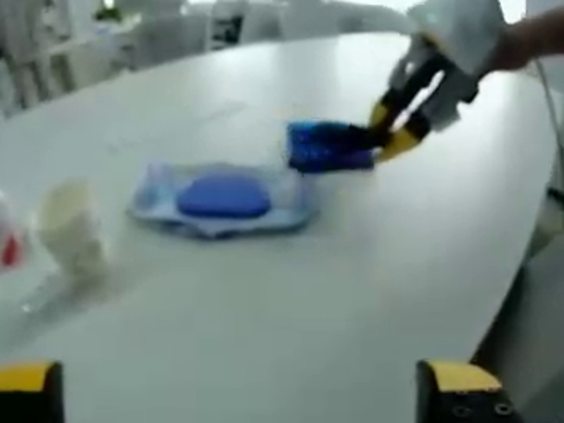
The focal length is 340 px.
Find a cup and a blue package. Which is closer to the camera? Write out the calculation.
Cup: pixel (65, 217), depth ≈ 27.5 cm
Blue package: pixel (230, 200), depth ≈ 38.2 cm
Depths: 27.5 < 38.2
Closer: cup
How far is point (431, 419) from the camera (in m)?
0.07
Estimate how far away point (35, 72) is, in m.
2.10
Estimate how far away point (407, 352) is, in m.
0.23
